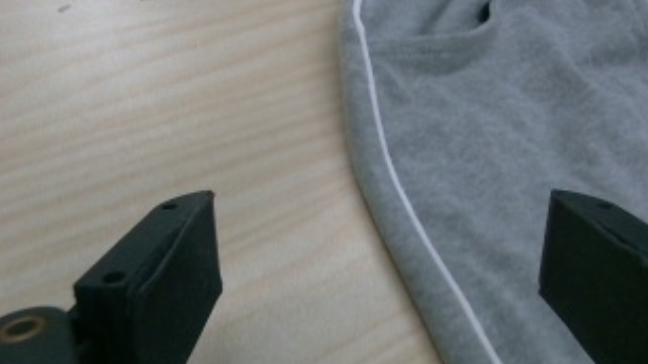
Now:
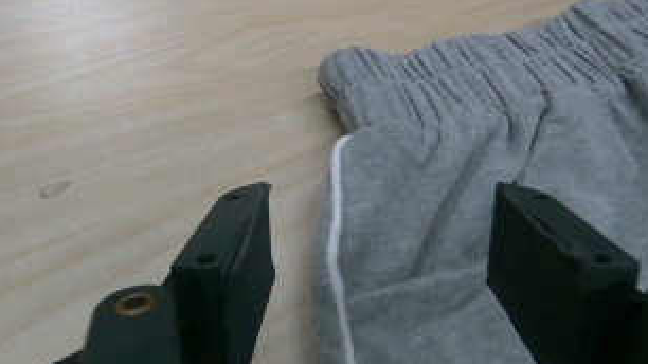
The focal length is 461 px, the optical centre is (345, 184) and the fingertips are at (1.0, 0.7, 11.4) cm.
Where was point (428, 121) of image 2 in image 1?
out of view
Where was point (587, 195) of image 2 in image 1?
[549, 24]
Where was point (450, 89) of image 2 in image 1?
out of view
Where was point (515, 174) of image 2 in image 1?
out of view
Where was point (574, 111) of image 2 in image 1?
out of view
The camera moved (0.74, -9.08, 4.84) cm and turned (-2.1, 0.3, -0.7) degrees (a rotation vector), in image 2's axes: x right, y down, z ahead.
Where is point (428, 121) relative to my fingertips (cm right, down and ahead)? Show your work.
Match in image 1: out of view, so can't triangulate
Depth ≈ 17.8 cm
Right of the camera = (x - centre x) × depth / focal length = (428 - 345) × 17.8 / 461 = 3.2 cm
Down from the camera = (y - centre y) × depth / focal length = (121 - 184) × 17.8 / 461 = -2.4 cm
From the fingertips = (right, down, depth) - fingertips = (3.2, -2.4, 17.8) - (1.0, 0.7, 11.4) = (2.2, -3.1, 6.4) cm
Between the fingers? no
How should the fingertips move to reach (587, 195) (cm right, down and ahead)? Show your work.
Match in image 1: (549, 24)
Lens distortion: small
With the camera's turn undone = (549, 24) rotated by (2.1, -0.3, 0.7) degrees = (551, 8)
Shift in y = 8 - 195 = -187 px
Pixels from centre = 8 - 184 = -176 px
Depth = (focal length × move down - pixels from centre × move ahead) / shift = (461 × (-9.08) - (-176) × 4.84) / (-187) = (-4185.88 - (-851.84)) / (-187) = -3334.04 / (-187) = 17.8 cm
Right of the camera = (x - centre x) × depth / focal length = (587 - 345) × 17.8 / 461 = 9.3 cm
Down from the camera = (y - centre y) × depth / focal length = (195 - 184) × 17.8 / 461 = 0.4 cm
From the fingertips = (right, down, depth) - fingertips = (9.3, 0.4, 17.8) - (1.0, 0.7, 11.4) = (8.3, -0.3, 6.4) cm
Between the fingers? no
